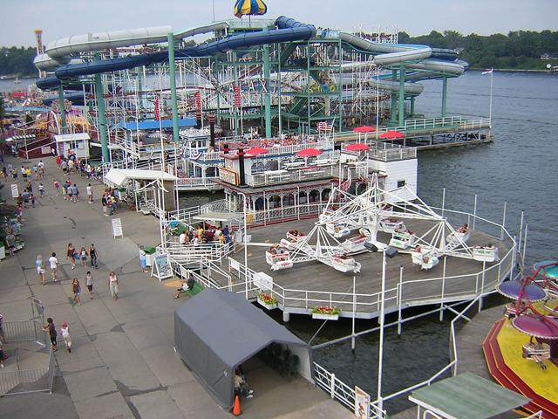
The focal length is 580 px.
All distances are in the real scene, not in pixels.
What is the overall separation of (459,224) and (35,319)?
1214 inches

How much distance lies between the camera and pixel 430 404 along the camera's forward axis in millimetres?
16219

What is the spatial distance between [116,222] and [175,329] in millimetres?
17428

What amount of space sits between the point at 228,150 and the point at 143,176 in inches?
321

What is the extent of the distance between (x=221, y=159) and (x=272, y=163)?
10788 millimetres

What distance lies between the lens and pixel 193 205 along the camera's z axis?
5212 centimetres

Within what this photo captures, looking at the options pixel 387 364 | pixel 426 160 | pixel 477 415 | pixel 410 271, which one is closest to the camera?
pixel 477 415

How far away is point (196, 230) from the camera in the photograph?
3538 cm

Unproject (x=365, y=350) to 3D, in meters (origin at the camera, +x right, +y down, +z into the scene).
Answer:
(3.81, 6.19, 25.52)

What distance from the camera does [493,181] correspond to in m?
61.2

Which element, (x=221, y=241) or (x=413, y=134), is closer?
(x=221, y=241)

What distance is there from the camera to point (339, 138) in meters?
72.6

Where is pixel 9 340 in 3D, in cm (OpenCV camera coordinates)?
(-1110, 536, 2389)

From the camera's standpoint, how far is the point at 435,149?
7988 cm

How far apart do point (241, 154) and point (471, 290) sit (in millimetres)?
17976

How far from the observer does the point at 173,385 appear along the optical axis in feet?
65.5

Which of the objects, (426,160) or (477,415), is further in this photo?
(426,160)

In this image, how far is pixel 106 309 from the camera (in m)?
26.8

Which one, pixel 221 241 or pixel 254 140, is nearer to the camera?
pixel 221 241

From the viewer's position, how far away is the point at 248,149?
45125 mm

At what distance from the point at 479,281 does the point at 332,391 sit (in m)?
12.6

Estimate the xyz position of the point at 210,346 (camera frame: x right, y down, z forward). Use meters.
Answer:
(-2.29, 4.56, 19.39)

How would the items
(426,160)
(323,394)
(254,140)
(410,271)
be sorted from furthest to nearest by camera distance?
(426,160) → (254,140) → (410,271) → (323,394)
